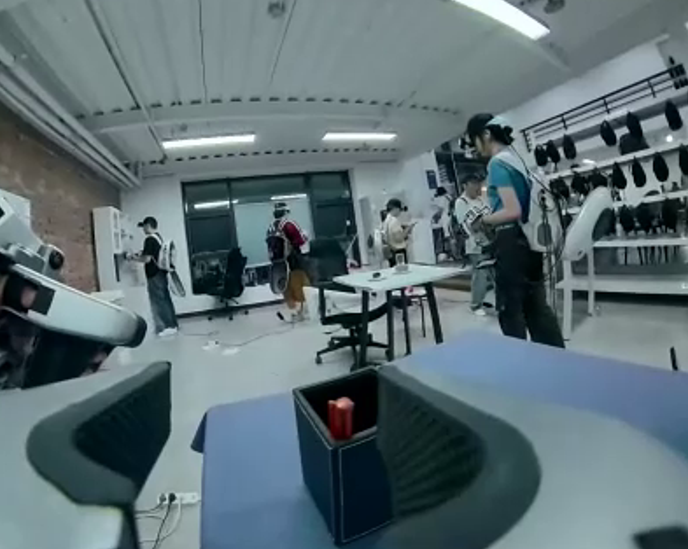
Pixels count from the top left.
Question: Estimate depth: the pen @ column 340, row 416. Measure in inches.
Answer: The pen @ column 340, row 416 sits about 6.6 inches away.

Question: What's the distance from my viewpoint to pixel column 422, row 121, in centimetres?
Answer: 375.7 centimetres, roughly.

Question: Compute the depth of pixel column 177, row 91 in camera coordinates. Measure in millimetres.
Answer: The depth is 1882 millimetres.

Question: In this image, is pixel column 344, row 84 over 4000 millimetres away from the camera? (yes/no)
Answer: No

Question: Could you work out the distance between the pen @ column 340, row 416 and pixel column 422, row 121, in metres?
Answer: I'd say 4.524 metres.

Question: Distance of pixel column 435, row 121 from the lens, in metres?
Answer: It's roughly 3.828 metres from the lens.

